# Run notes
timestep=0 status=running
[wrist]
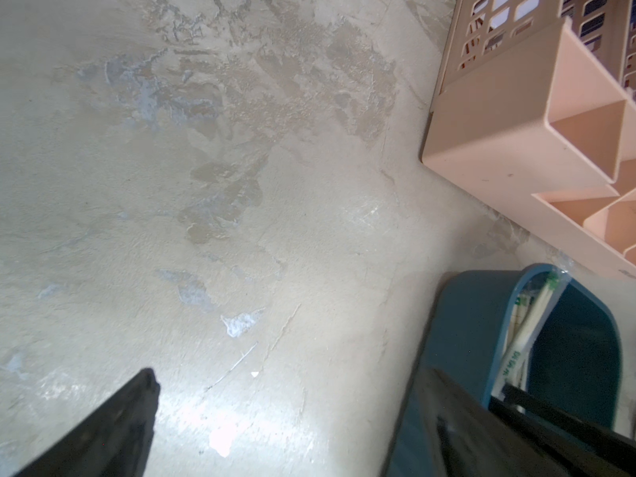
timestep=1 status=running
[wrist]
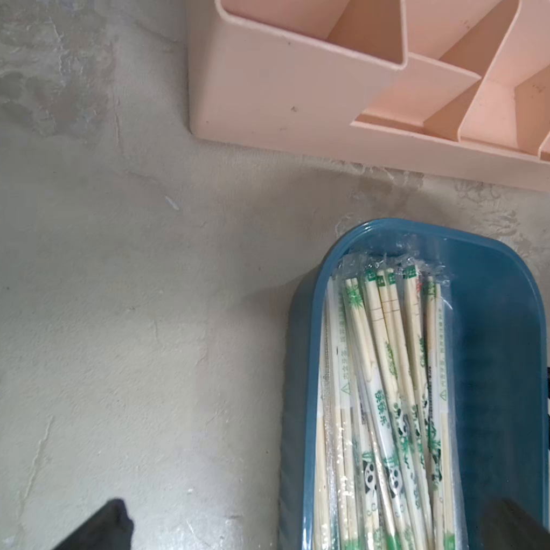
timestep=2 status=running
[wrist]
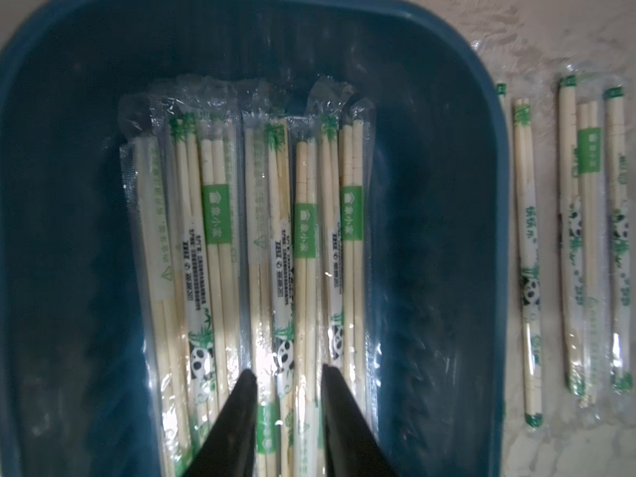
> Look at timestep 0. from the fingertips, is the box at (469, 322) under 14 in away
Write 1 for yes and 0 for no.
1
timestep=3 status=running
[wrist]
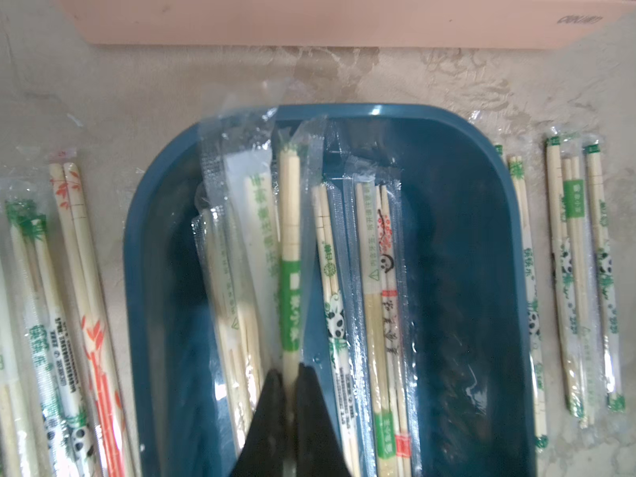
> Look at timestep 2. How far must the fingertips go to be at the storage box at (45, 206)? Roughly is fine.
4 in
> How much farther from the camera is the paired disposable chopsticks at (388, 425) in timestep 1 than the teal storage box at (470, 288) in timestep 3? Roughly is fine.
3 in
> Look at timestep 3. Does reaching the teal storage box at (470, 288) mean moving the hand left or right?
right
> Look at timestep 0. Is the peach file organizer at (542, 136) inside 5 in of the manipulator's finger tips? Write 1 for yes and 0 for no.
0
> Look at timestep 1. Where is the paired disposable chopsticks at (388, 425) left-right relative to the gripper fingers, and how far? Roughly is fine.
right by 2 in
